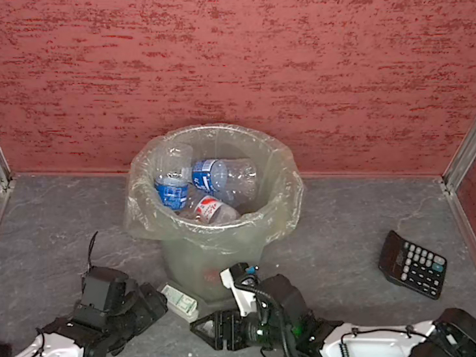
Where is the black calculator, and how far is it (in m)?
(426, 270), 1.039 m
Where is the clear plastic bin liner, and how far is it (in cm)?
(273, 206), 80.1 cm
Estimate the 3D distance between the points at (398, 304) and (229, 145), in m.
0.494
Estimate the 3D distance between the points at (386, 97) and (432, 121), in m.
0.148
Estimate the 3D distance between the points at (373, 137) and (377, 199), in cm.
15.7
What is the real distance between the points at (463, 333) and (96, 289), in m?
0.483
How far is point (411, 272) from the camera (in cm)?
102.9
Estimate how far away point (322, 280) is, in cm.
105.2
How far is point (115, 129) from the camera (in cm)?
115.6
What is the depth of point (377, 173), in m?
1.269
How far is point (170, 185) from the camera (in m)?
0.890
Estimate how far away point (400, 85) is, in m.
1.053
